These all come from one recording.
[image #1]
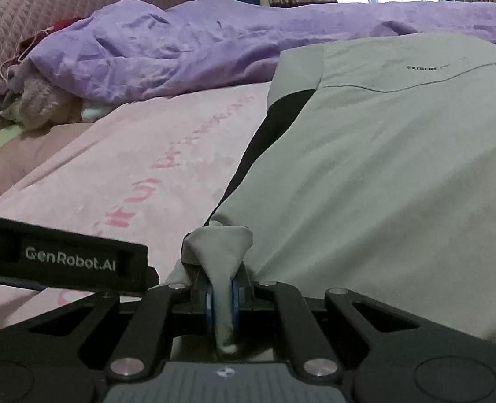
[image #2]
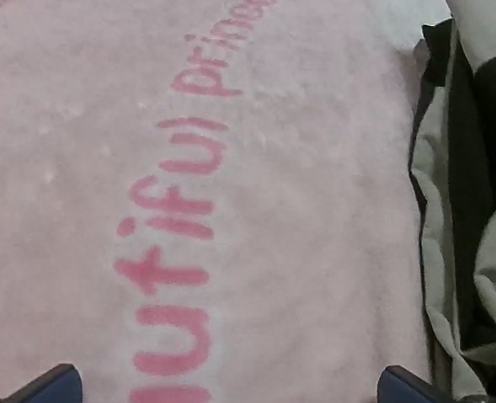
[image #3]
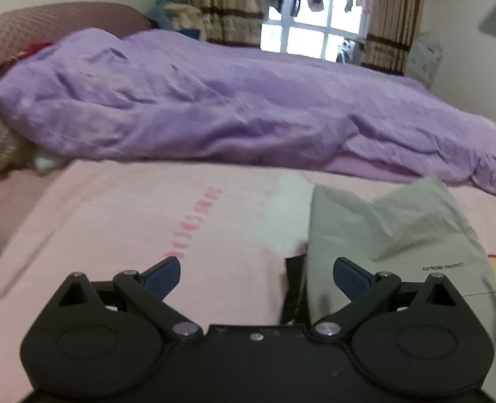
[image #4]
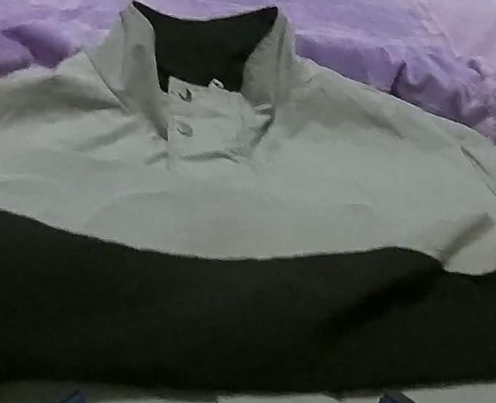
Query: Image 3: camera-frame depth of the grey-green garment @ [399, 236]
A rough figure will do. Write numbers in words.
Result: one hundred ninety-five millimetres
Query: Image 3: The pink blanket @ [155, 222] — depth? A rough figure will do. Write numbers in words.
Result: two hundred sixty-seven millimetres
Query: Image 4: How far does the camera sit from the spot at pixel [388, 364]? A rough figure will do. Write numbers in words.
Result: two hundred forty-four millimetres
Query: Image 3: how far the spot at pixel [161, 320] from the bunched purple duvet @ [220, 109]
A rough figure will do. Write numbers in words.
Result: three hundred forty-six millimetres
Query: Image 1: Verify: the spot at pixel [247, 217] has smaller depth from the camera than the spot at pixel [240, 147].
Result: yes
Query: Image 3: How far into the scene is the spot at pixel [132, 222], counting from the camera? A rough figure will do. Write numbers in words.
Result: two hundred sixty-four millimetres
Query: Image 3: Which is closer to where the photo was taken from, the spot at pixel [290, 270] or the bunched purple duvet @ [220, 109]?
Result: the spot at pixel [290, 270]
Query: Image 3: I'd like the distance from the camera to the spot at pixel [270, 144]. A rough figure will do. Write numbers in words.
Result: three hundred forty-two millimetres
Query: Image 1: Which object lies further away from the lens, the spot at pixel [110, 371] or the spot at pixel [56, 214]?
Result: the spot at pixel [56, 214]
